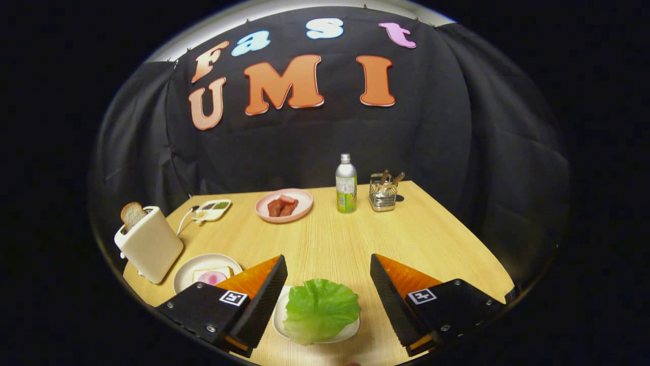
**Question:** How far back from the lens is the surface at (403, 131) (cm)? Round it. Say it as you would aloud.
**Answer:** sixty-six centimetres

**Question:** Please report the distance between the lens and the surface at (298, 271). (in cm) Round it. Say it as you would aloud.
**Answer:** thirty centimetres

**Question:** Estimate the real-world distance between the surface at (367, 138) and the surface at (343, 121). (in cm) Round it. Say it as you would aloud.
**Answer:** fourteen centimetres

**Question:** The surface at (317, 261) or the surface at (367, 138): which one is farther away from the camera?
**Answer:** the surface at (367, 138)

